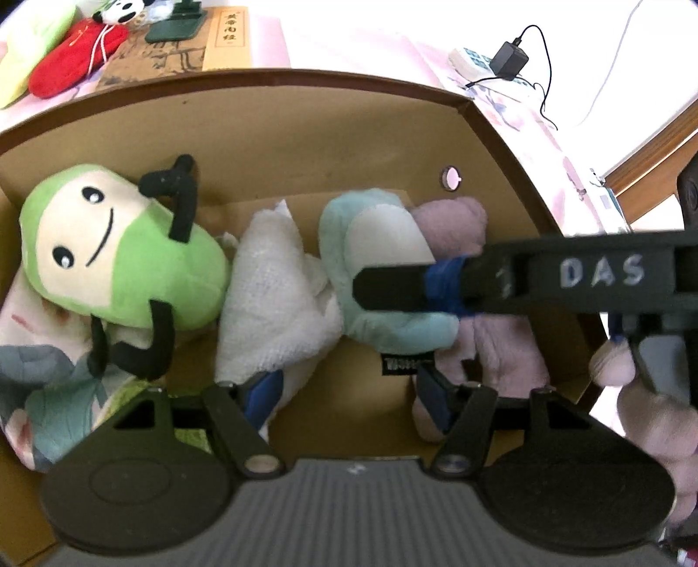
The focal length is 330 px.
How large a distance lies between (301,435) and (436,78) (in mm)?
486

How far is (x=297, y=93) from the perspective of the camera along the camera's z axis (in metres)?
0.14

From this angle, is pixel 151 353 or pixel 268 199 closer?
pixel 151 353

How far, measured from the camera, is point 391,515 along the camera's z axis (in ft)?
0.15

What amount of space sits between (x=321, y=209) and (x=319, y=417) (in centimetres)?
14.8

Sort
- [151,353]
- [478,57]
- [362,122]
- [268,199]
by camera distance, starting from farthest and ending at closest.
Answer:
[478,57] → [268,199] → [362,122] → [151,353]

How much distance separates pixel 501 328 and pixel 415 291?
0.08 meters

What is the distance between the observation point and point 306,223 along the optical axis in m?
0.23

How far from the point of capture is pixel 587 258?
0.06 metres

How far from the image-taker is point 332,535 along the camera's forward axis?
0.04 meters

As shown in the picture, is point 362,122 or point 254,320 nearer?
point 254,320

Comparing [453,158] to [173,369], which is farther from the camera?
[453,158]

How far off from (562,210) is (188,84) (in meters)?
0.45

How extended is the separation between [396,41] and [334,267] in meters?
0.47

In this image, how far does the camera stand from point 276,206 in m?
0.21

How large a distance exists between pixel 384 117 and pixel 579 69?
79.6 centimetres

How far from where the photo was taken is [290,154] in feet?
0.61

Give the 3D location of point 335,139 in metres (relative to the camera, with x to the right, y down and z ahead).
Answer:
(-0.014, -0.093, 0.186)

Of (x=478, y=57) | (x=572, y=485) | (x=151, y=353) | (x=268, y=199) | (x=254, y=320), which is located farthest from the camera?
(x=478, y=57)

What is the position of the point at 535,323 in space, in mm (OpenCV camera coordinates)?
(111, 21, 181)

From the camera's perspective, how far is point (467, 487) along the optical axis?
5.1 centimetres

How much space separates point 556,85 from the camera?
593 mm

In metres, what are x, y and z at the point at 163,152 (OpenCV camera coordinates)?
(-0.106, -0.074, 0.141)
